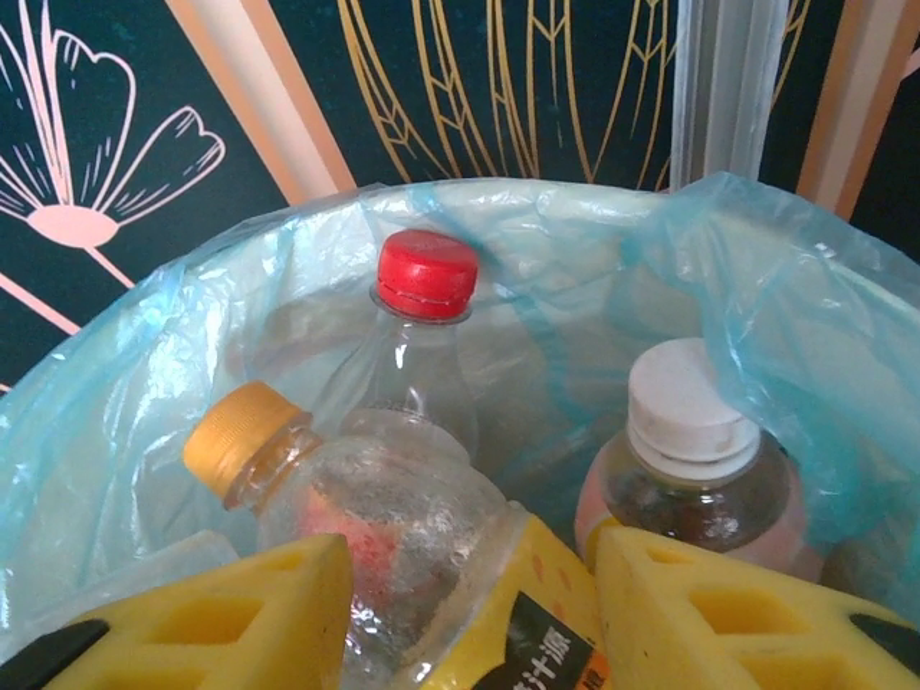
Check the wrist cam and decide if the hand goes up or down to aim at the red cap at column 426, row 272.
A: up B: down
Answer: A
Along the approach direction, how far is the gold cap at column 253, row 413 past the fingertips?
A: 8 cm B: 5 cm
Answer: B
From the fingertips, how far forward (along the gripper axis) is the red cap at column 426, row 272?
A: 16 cm B: 9 cm
Answer: B
Can you confirm the jaws are lined up with the gold cap at column 253, row 413 to within 3.8 cm?
A: No B: Yes
Answer: A
